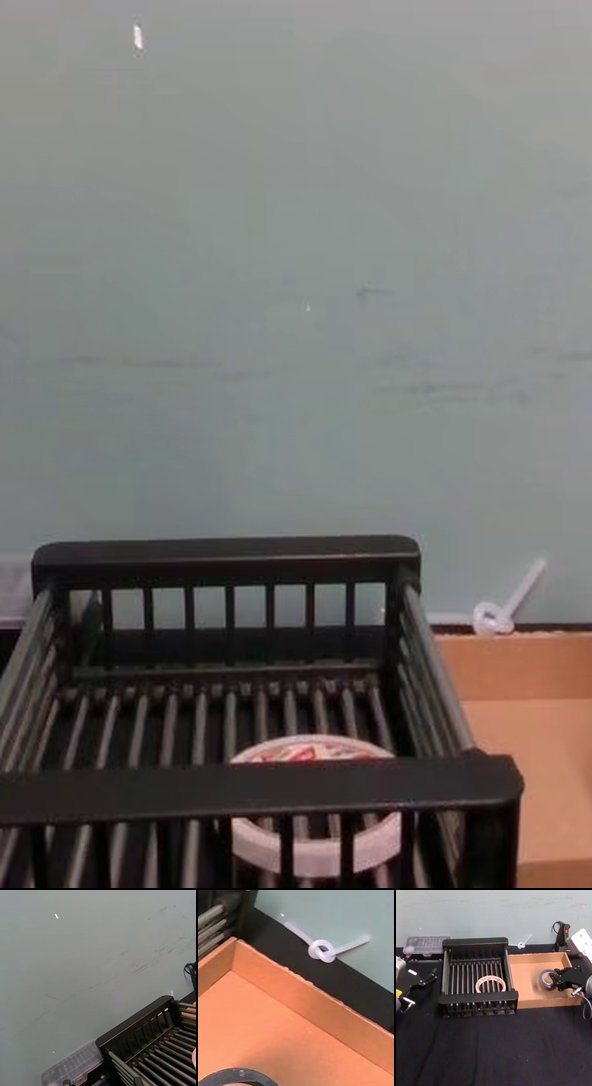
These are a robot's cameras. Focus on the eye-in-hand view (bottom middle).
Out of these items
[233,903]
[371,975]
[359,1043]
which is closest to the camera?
[233,903]

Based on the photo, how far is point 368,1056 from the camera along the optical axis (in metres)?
0.296

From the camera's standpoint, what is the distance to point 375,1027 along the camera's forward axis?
0.906 ft

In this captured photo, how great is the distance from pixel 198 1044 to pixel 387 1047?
0.157 meters

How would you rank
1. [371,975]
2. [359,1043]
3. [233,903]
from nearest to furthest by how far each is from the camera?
[233,903], [359,1043], [371,975]

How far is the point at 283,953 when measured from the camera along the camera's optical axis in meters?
0.366

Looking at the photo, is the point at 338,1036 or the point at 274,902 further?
the point at 274,902

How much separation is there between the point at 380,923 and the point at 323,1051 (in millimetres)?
138

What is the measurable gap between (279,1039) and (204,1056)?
67mm

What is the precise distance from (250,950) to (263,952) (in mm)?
60

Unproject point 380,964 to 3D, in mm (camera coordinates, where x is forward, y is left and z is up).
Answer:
(357, -88, 24)

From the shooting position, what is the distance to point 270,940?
375 mm

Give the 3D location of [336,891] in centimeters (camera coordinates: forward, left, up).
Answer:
(34.2, -4.0, 9.6)

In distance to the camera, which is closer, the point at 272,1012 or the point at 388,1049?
the point at 388,1049

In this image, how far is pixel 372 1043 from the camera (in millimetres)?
287

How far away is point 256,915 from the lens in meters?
0.400

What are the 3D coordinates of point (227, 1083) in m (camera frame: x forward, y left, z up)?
(0.184, 0.039, -0.055)

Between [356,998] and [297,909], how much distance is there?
0.392ft

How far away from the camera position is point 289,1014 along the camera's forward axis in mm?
310

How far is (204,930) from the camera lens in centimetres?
26.2

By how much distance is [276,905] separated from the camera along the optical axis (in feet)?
1.290

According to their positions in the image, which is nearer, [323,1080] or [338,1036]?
[323,1080]

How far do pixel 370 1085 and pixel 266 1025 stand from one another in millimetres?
103
